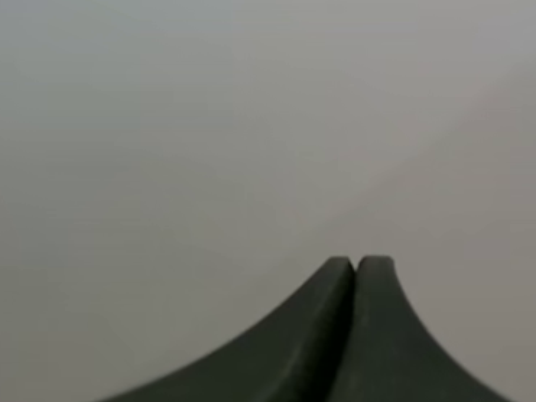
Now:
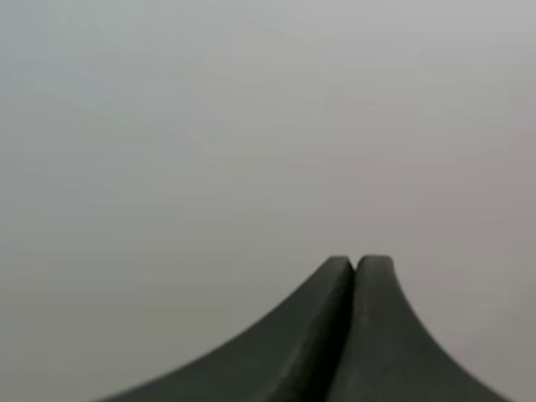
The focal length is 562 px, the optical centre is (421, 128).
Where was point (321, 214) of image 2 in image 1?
[171, 88]
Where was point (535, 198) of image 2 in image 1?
[430, 66]
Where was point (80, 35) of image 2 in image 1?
out of view
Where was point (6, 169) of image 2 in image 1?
out of view
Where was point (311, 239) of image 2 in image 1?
[160, 119]
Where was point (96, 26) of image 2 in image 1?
out of view
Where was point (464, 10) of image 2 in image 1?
out of view
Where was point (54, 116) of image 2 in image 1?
out of view
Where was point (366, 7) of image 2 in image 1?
out of view
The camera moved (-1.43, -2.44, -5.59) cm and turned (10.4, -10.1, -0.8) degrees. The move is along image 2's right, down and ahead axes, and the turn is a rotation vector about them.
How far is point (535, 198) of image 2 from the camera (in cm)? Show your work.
In image 1: (430, 66)
Lens distortion: small
Without the rotation = (430, 66) rotated by (-10.4, 10.1, 0.8) degrees = (531, 169)
Parallax in y = 169 - 198 = -29 px
Pixels from centre = 169 - 128 = 41 px
Depth = (focal length * move down - pixels from centre * move ahead) / parallax = (562 * (-2.44) - 41 * (-5.59)) / (-29) = (-1371.28 - (-229.19)) / (-29) = -1142.09 / (-29) = 39.4 cm
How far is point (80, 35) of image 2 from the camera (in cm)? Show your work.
In image 1: out of view, so can't triangulate
Depth by eye ~ 36.1 cm
